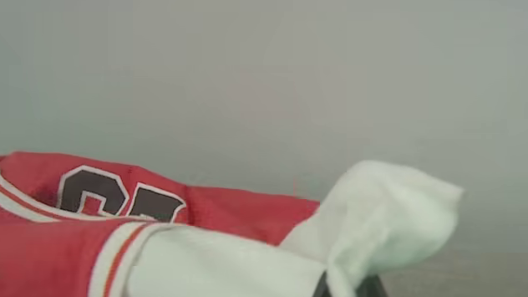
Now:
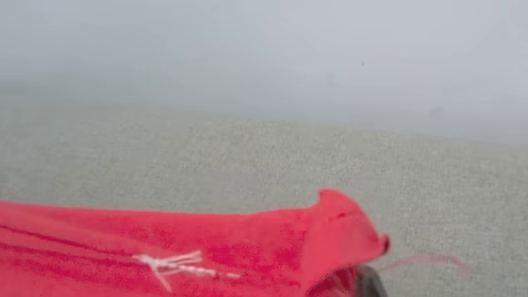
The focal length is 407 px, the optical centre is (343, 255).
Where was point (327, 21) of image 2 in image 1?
[275, 117]
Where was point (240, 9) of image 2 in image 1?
[170, 106]
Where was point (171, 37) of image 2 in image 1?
[95, 138]
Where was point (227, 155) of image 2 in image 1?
out of view
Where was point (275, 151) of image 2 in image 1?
hidden
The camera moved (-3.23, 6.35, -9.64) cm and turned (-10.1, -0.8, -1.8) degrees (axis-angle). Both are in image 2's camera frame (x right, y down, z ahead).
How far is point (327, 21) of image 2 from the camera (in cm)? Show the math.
Match in image 1: (275, 117)
Lens distortion: small
Without the rotation = (275, 117) rotated by (10.1, 0.8, 1.8) degrees = (281, 29)
Disparity in x = 281 − 327 = -46 px
Pixels from centre = 281 − 343 = -62 px
Depth = (focal length × move right − pixels from centre × move ahead) / disparity = (407 × (-3.23) − (-62) × (-9.64)) / (-46) = (-1314.61 − 597.68) / (-46) = -1912.29 / (-46) = 41.6 cm
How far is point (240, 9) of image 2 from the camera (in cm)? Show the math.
Match in image 1: (170, 106)
Lens distortion: small
Without the rotation = (170, 106) rotated by (10.1, 0.8, 1.8) degrees = (168, 13)
Disparity in x = 168 − 240 = -72 px
Pixels from centre = 168 − 343 = -175 px
Depth = (focal length × move right − pixels from centre × move ahead) / disparity = (407 × (-3.23) − (-175) × (-9.64)) / (-72) = (-1314.61 − 1687) / (-72) = -3001.61 / (-72) = 41.7 cm
